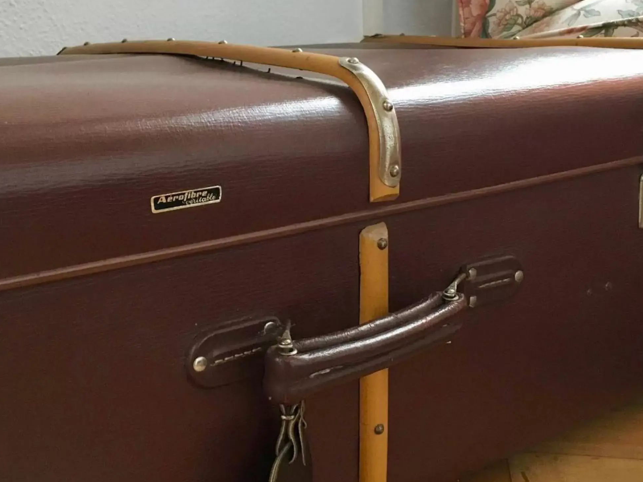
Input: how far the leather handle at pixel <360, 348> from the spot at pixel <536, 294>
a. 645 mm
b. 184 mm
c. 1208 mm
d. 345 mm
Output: b.
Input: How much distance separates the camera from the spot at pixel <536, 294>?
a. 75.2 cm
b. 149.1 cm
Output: a.
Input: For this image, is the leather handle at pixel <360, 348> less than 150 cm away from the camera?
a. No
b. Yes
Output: b.
